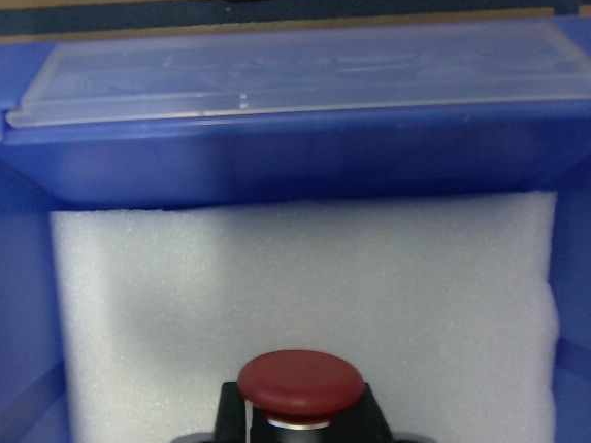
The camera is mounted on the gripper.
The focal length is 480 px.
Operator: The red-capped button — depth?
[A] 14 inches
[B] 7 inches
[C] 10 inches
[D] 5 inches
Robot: D
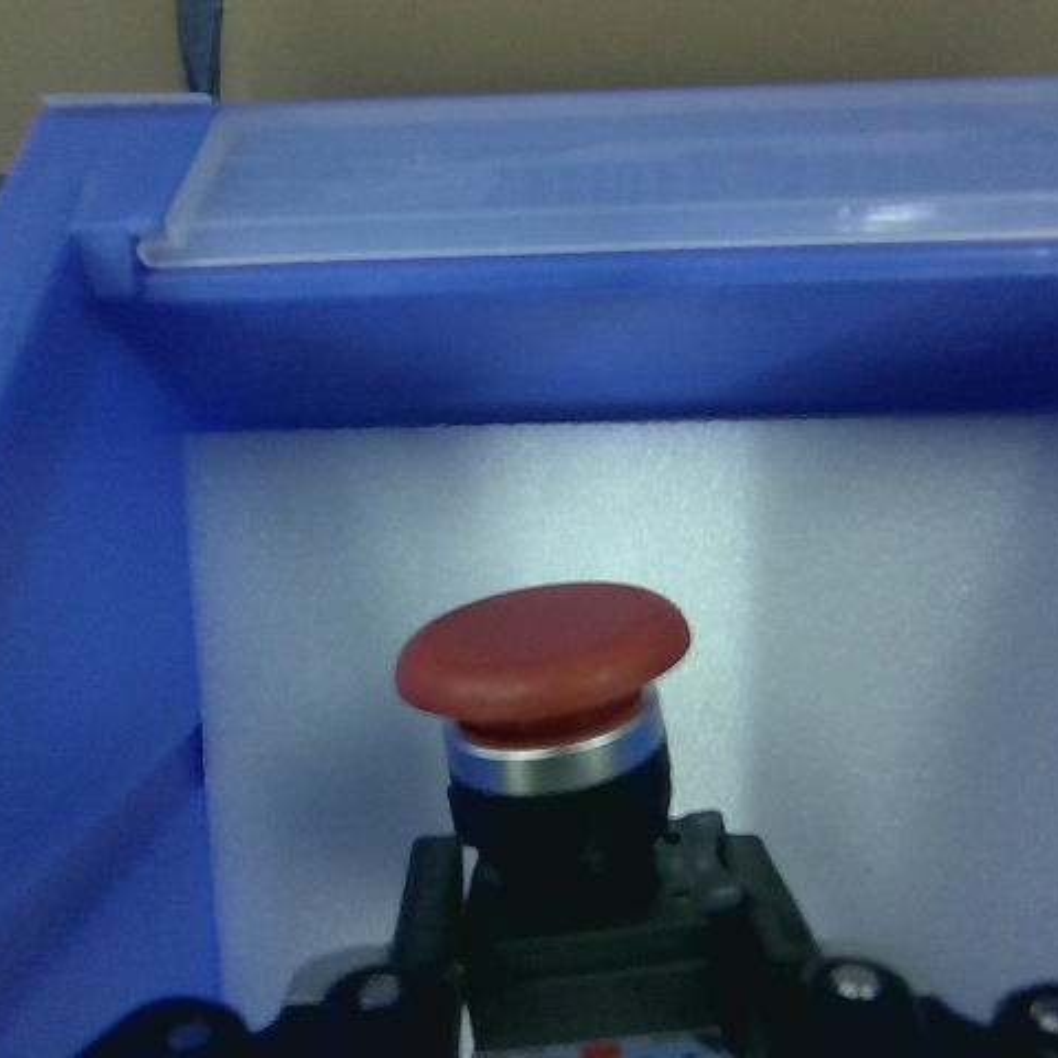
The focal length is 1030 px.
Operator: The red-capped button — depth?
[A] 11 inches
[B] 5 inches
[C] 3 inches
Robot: B
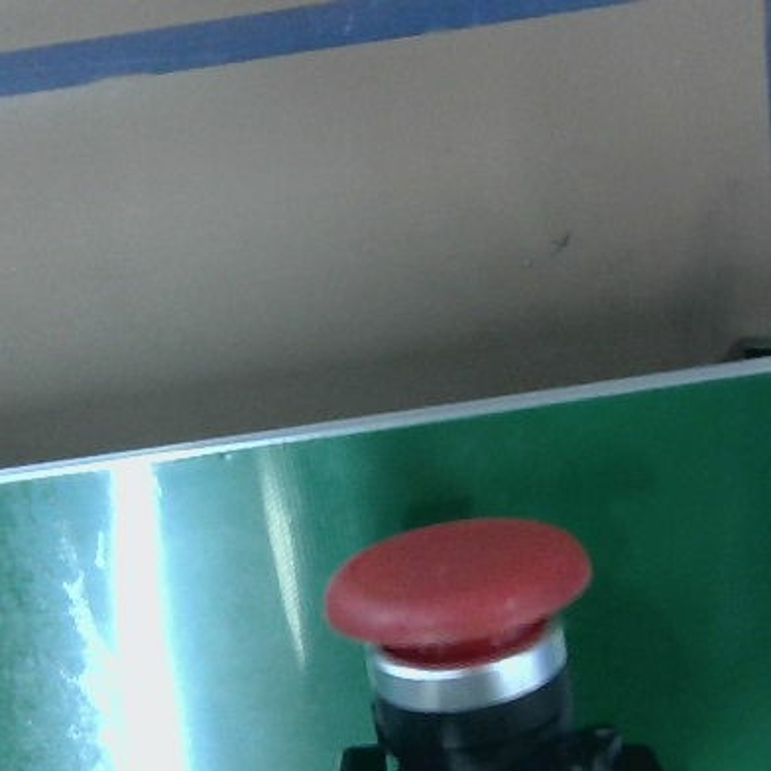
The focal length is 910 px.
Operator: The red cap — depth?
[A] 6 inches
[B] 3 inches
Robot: A
